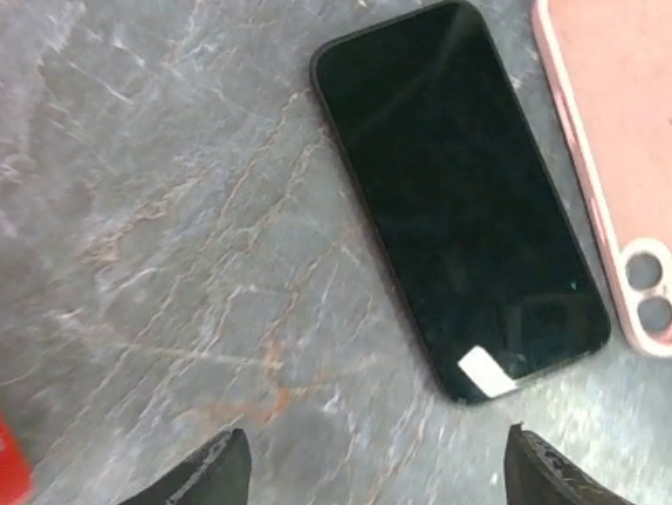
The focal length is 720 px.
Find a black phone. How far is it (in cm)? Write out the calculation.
Location: (436, 143)
Edge pixels: (385, 22), (534, 375)
Apparent size = √((534 − 385)² + (375 − 22)²) = 383 px
True size ≈ 14.5 cm
Distance from the camera = focal length × true size / apparent size = 720 × 14.5 / 383 = 27.3 cm
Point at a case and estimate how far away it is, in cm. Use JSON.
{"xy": [631, 19], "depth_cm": 28.3}
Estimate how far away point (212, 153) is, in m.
0.268
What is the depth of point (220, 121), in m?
0.268
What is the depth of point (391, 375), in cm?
27.4
